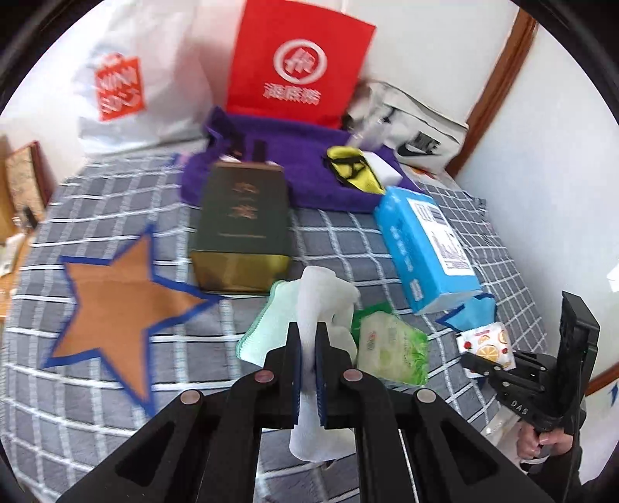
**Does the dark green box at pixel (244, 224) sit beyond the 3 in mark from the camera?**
Yes

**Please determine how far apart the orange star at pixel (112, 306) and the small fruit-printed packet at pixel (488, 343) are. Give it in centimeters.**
37.8 cm

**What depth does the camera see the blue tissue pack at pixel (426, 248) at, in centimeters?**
23.5 cm

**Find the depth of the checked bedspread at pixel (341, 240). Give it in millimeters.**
283 mm

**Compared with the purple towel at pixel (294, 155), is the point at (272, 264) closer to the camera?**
Yes

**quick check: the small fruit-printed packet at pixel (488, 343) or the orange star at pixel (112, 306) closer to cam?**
The orange star

